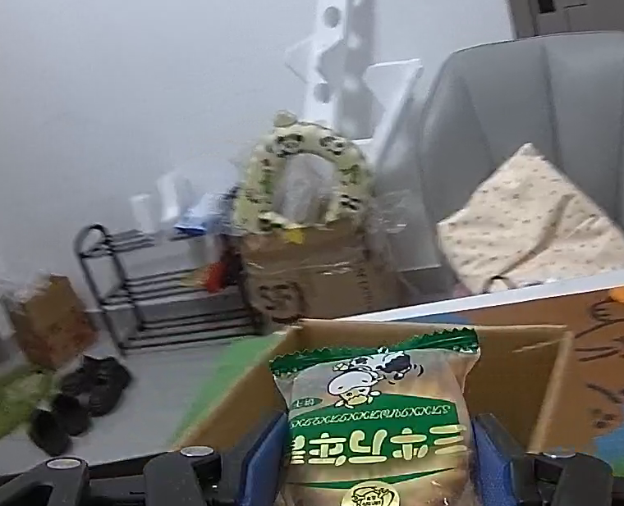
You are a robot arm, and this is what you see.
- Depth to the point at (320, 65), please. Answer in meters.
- 1.750 meters
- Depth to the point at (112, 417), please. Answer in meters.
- 1.950 meters
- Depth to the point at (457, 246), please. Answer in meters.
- 0.983 meters
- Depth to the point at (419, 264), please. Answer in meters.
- 2.022 meters
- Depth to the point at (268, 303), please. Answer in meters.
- 1.919 meters
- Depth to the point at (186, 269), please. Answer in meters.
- 2.321 meters
